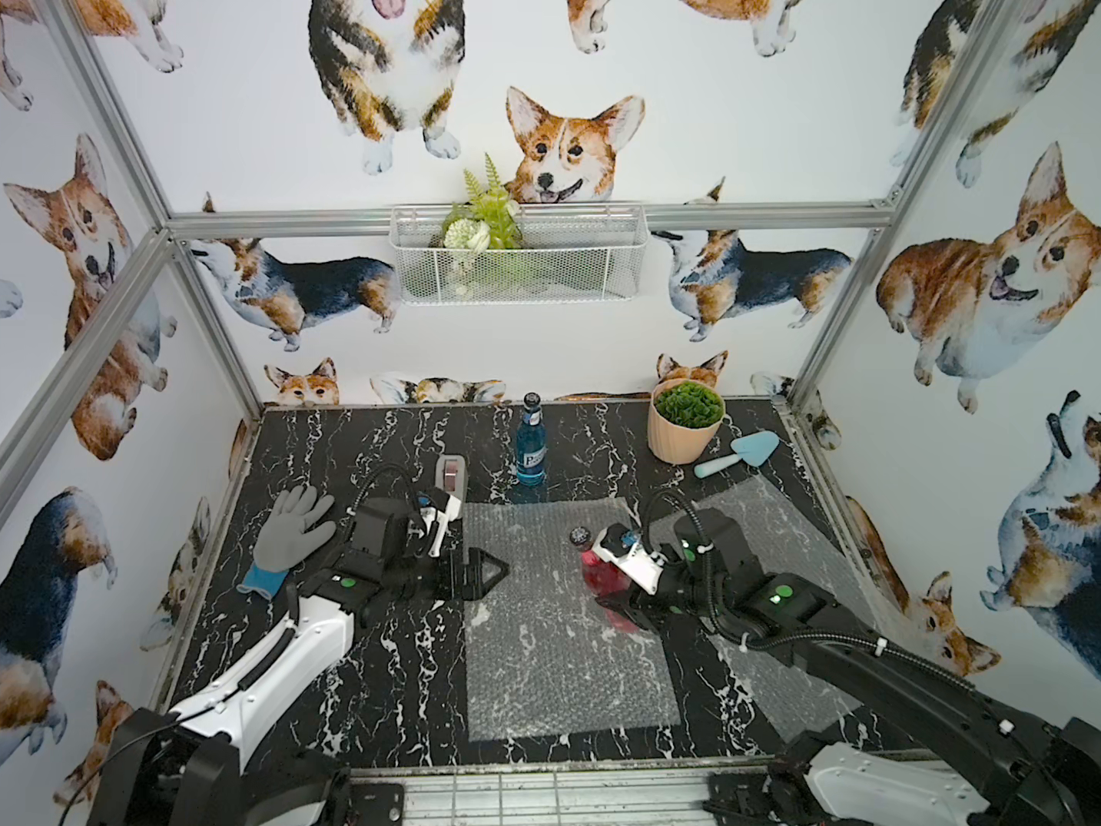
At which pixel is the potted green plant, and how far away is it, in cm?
(686, 416), 106.4 cm
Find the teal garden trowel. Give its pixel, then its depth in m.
(756, 449), 1.157 m
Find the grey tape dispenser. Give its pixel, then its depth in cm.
(451, 473), 104.5 cm
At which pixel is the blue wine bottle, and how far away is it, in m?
(532, 436), 1.008 m
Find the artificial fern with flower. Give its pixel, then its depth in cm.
(482, 237), 82.8 cm
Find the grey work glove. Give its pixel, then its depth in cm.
(294, 528), 103.1 cm
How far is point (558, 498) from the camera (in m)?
1.09
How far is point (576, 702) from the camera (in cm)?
84.6
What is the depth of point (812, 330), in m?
1.14
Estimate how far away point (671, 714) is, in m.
0.83
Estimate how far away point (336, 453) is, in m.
1.16
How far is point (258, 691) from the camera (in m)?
0.47
